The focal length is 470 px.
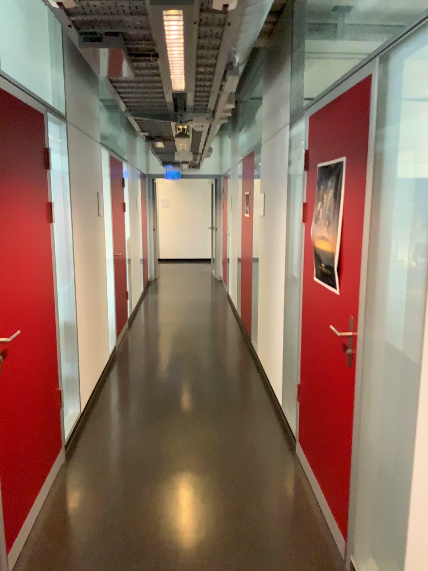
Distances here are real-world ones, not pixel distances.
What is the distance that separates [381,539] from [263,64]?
3.92 m

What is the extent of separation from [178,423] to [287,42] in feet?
9.13

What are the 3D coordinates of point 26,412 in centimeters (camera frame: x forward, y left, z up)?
(229, 91, -65)

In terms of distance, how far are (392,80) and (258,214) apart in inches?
113

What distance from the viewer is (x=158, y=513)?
246 centimetres

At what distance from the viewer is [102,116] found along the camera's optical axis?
13.8ft

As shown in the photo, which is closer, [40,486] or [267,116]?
[40,486]

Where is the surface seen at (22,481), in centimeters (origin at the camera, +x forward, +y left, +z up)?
(223, 91, -96)

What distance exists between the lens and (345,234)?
205 cm

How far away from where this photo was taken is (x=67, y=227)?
3000mm

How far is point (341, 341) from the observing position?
211 cm

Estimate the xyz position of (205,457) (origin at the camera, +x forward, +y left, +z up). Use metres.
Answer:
(3.00, 0.05, -1.14)

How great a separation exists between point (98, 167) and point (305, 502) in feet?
9.96

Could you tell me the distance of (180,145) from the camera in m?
4.93

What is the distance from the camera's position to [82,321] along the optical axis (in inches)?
138

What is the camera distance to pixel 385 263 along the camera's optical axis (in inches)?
72.8

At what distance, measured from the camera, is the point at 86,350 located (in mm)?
3676

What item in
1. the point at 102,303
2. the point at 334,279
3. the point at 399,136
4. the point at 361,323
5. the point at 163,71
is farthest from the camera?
the point at 102,303

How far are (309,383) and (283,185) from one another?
1475mm

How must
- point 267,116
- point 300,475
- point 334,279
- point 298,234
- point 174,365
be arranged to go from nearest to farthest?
point 334,279, point 300,475, point 298,234, point 267,116, point 174,365

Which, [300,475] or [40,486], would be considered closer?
[40,486]

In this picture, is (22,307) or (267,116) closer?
(22,307)

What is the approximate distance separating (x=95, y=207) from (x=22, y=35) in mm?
1519
